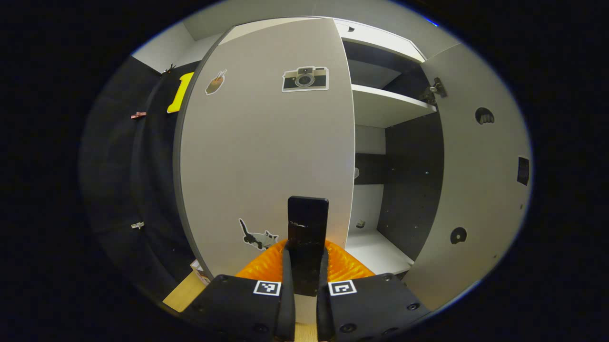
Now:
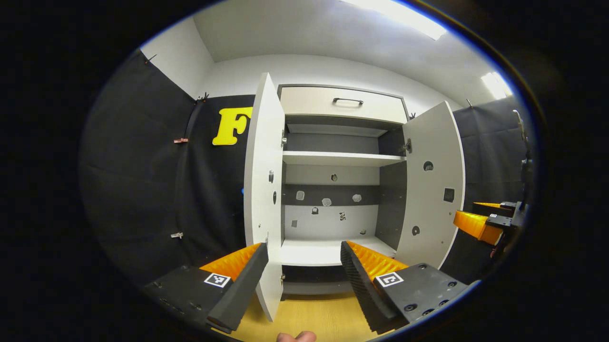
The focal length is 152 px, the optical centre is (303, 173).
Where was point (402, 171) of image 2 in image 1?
[429, 130]
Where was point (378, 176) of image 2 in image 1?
[383, 142]
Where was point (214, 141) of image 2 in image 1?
[168, 109]
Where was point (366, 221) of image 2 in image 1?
[365, 208]
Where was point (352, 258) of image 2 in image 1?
on the gripper
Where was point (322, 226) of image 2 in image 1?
hidden
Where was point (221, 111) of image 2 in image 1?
[181, 77]
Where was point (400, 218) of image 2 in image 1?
[427, 209]
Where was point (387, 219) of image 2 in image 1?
[399, 207]
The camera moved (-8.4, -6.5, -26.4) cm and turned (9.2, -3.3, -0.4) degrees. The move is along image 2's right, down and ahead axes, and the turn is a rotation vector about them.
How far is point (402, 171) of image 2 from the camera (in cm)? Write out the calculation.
Same point in image 1: (429, 130)
Lens distortion: too large to triangulate
Depth by eye ≈ 51.2 cm
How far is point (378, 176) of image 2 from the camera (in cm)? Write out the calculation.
Same point in image 1: (383, 142)
Lens distortion: too large to triangulate
Depth by eye ≈ 76.3 cm
